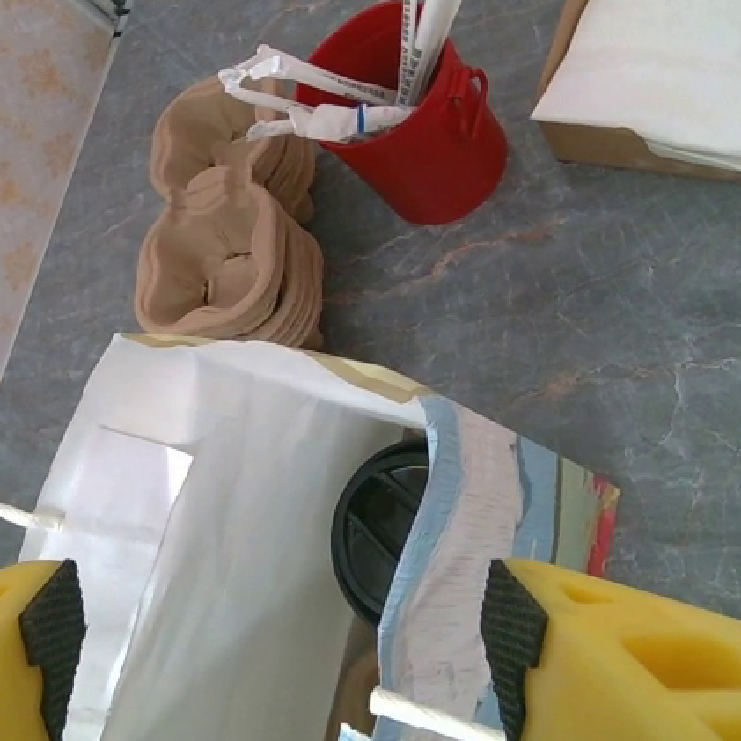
Operator: hmm, the crisp red bucket seen at (421, 152)... left of my hand or right? Answer in JSON.
Robot: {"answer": "right"}
Operator: Is the crisp red bucket seen at (421, 152) beyond where the jaws end up after a 20 cm advance along their pointing direction? Answer in JSON.
Robot: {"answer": true}
